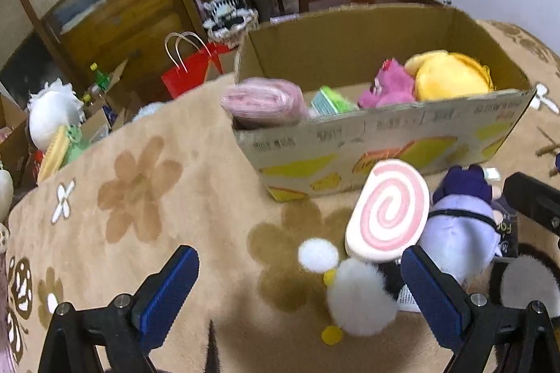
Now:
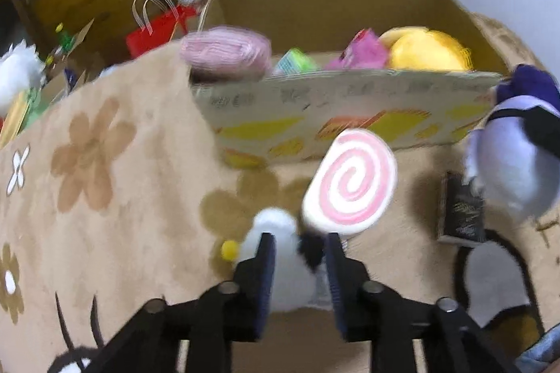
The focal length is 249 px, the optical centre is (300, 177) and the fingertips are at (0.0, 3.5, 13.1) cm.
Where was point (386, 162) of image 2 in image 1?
[420, 188]
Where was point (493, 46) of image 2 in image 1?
[512, 60]
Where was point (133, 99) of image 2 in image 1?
[177, 138]
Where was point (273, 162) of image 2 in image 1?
[314, 196]
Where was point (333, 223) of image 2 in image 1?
[375, 250]
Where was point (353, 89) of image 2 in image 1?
[381, 125]
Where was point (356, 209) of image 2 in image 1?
[395, 235]
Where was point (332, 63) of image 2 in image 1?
[362, 96]
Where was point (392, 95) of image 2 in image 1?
[419, 125]
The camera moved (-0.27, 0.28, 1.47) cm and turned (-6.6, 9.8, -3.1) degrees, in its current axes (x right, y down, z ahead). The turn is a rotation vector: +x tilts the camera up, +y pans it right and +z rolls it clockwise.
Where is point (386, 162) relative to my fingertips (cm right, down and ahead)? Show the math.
Same point in image 1: (420, 188)
Lens distortion: too large to triangulate
Estimated depth ≈ 16.6 cm
Right of the camera ≈ 6.0 cm
Down from the camera ≈ -1.0 cm
From the fingertips = (right, down, depth) − fingertips = (6.0, -1.0, 16.6) − (0.0, 3.5, 13.1) = (6.0, -4.5, 3.5) cm
Would closing now pinch that exact spot? no
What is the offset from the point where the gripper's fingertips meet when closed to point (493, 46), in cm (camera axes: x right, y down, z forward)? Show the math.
Same point in image 1: (512, 60)
Lens distortion: too large to triangulate
Estimated depth ≈ 14.6 cm
Right of the camera ≈ 17.2 cm
Down from the camera ≈ -11.7 cm
From the fingertips = (right, down, depth) − fingertips = (17.2, -11.7, 14.6) − (0.0, 3.5, 13.1) = (17.2, -15.2, 1.5) cm
Would closing now pinch that exact spot? no
